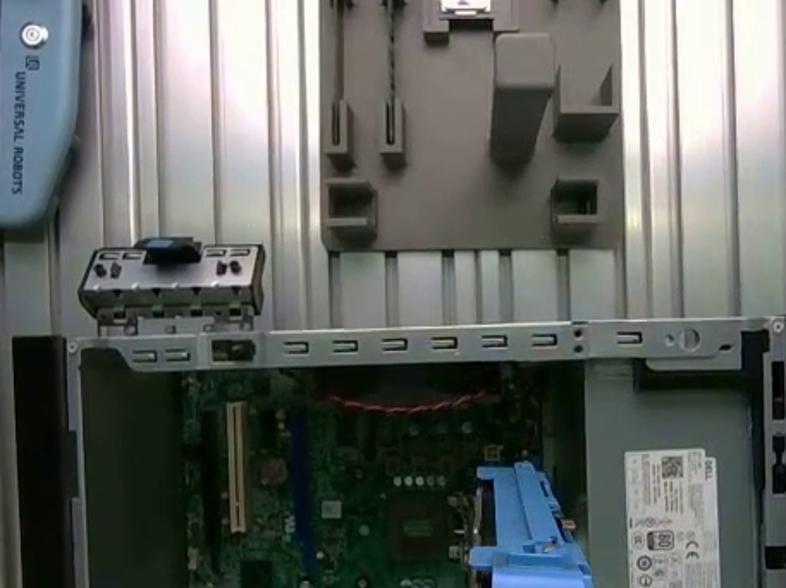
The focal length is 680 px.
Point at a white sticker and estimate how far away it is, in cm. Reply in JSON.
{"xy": [671, 525], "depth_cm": 31.7}
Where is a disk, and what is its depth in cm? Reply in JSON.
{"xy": [523, 576], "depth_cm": 12.9}
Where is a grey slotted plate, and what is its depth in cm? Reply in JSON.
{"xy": [465, 112], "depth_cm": 46.5}
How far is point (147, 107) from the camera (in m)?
0.474
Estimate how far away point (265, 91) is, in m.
0.474
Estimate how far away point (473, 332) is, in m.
0.301
